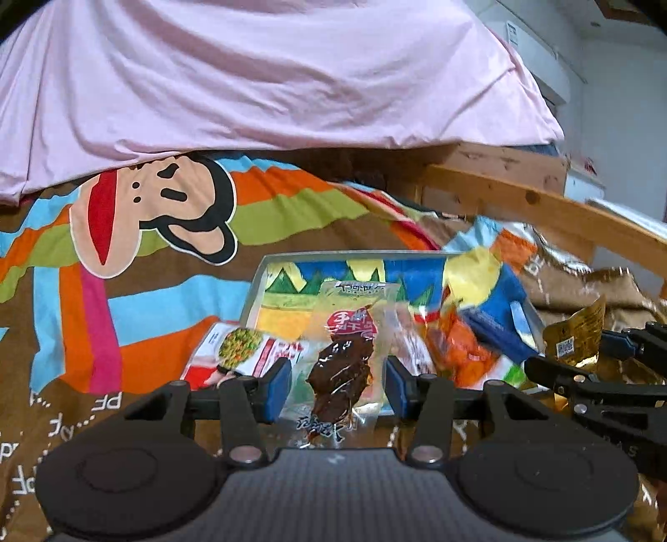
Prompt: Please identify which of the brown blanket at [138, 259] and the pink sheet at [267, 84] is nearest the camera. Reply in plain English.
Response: The brown blanket is closer.

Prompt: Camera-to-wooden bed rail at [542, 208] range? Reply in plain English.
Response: Roughly 0.442 meters from the viewpoint.

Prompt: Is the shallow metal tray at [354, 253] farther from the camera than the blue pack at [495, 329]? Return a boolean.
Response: true

